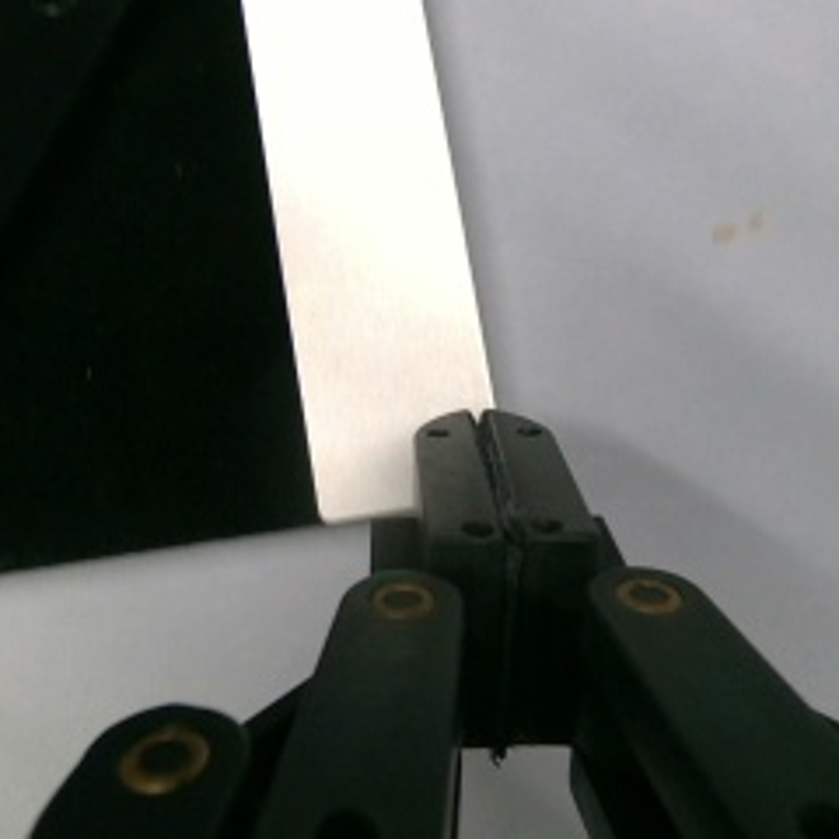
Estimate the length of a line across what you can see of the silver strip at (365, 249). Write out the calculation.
True span ~ 3.0 cm
Edges: (280, 263), (463, 235)
Span in pixels = sqrt((463 - 280)**2 + (263 - 235)**2) = 185 px
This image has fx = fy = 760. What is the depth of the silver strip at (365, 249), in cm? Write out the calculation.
Distance from the camera = focal length * true span / span in pixels = 760 * 3.0 / 185 = 12.3 cm
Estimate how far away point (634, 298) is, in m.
0.120
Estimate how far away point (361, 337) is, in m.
0.122
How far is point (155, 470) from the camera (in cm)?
12.3
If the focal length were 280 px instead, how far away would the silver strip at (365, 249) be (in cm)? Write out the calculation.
Distance from the camera = focal length * true span / span in pixels = 280 * 3.0 / 185 = 4.5 cm
